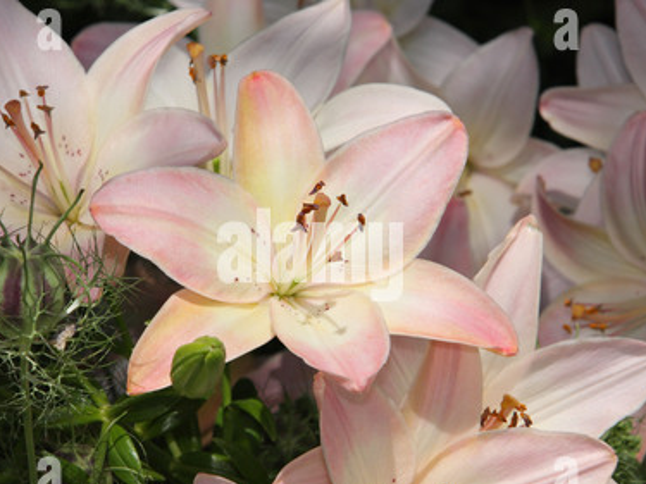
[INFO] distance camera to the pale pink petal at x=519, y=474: 0.58 meters
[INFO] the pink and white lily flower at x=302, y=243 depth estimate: 0.62 meters
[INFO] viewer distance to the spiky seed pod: 0.55 meters
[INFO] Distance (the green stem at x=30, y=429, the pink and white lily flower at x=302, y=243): 0.11 meters
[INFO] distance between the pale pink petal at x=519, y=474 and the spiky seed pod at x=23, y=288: 0.17 meters
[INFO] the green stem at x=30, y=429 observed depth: 0.57 meters
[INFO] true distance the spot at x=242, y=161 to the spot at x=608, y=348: 0.14 meters
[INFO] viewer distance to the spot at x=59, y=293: 0.56 meters
